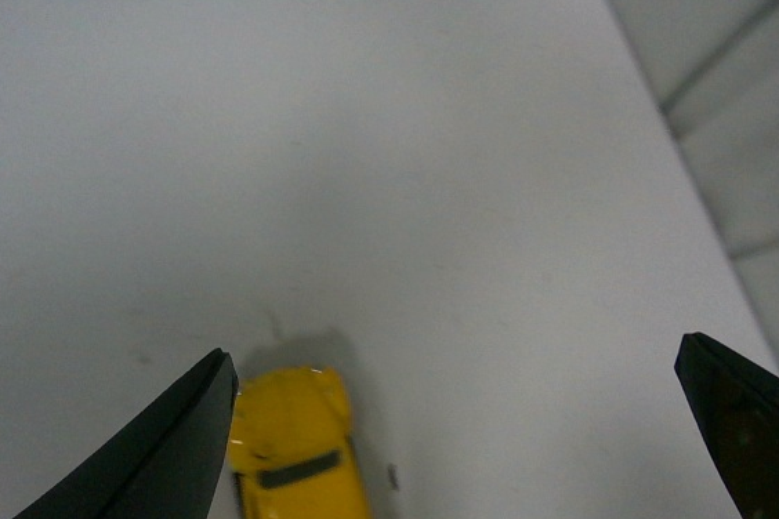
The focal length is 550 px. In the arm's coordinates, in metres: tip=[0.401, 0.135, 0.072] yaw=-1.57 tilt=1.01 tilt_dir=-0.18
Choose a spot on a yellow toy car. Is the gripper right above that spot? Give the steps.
Yellow toy car: at (292, 454)
Going straight down, the gripper lands at: (315, 427)
Offset right in the picture ≈ -0.009 m
Offset up in the picture ≈ -0.011 m
Picture right, in the arm's axes = (cos(yaw), sin(yaw)) = (cos(-1.57), sin(-1.57)) = (0.001, -1.000)
Picture up, in the arm's axes = (-sin(yaw), cos(yaw)) = (1.000, 0.001)
Move = offset right · picture right + offset up · picture up = -0.009 · (0.001, -1.000) + (-0.011) · (1.000, 0.001) = (-0.011, 0.009) m
Target = tip + move = (0.401, 0.135) + (-0.011, 0.009) = (0.390, 0.144) m
Length of the move = √((-0.011)² + 0.009²) = 0.014 m
Lined up (within 0.02 m)? 0.014 < 0.02, so yes
